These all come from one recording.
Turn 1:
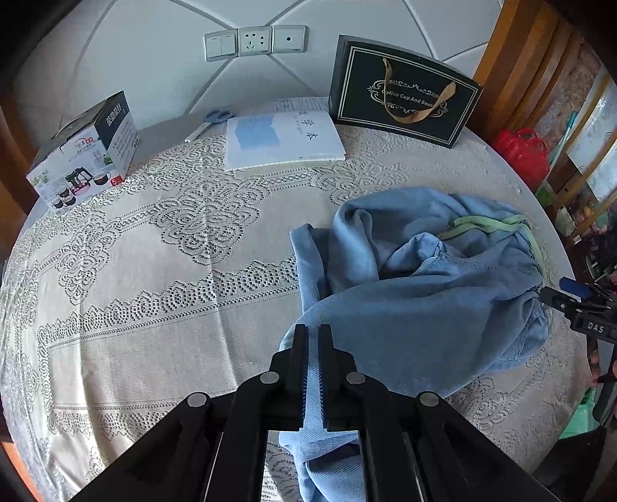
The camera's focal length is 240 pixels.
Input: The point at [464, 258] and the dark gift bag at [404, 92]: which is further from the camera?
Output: dark gift bag at [404, 92]
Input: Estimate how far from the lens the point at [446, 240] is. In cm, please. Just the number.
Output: 29.2
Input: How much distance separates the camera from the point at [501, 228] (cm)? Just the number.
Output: 29.1
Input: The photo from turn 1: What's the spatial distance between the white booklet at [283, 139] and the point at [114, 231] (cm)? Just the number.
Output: 31.3
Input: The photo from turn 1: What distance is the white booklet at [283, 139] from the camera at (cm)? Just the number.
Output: 35.5
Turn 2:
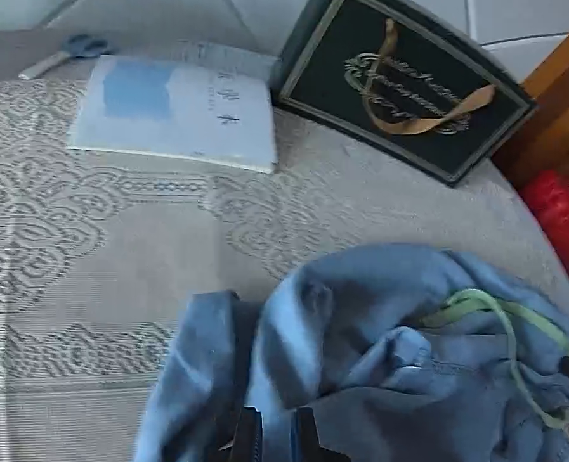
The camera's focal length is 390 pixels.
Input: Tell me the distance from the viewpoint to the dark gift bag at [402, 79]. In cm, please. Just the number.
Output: 41.2
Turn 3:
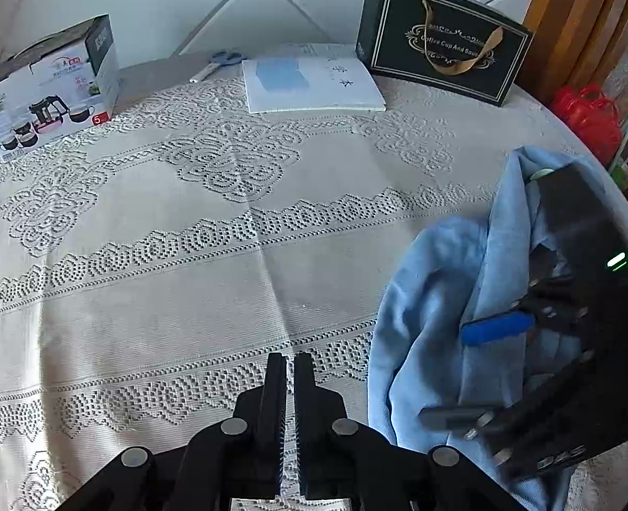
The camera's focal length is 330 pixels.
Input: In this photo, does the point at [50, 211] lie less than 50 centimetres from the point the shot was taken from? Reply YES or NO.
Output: YES.
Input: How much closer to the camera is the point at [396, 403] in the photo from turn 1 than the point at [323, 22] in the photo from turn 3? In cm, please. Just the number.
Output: 57.7
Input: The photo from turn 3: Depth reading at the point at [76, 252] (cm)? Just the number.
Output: 26.1
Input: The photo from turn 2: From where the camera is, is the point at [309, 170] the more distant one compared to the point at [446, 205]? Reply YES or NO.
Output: NO.
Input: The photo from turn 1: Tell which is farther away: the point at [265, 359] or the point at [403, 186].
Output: point at [403, 186]
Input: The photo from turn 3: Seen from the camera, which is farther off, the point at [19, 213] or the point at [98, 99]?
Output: point at [98, 99]
